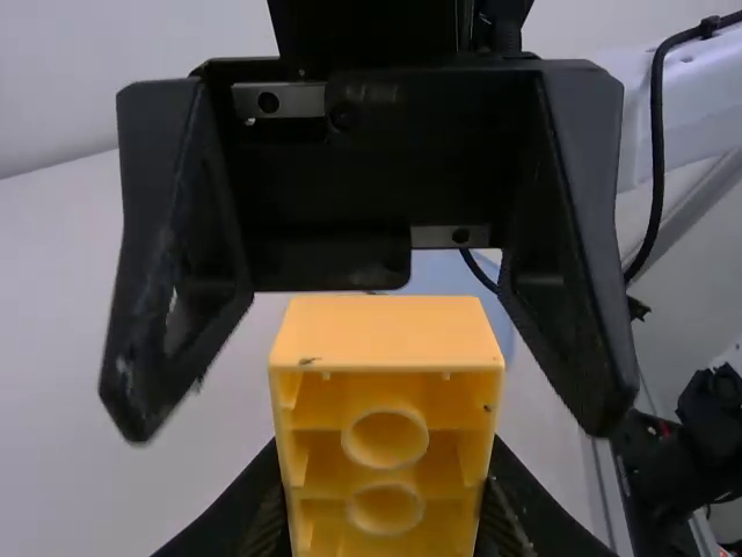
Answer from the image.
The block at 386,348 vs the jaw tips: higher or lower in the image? higher
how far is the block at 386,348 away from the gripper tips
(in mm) approx 42 millimeters
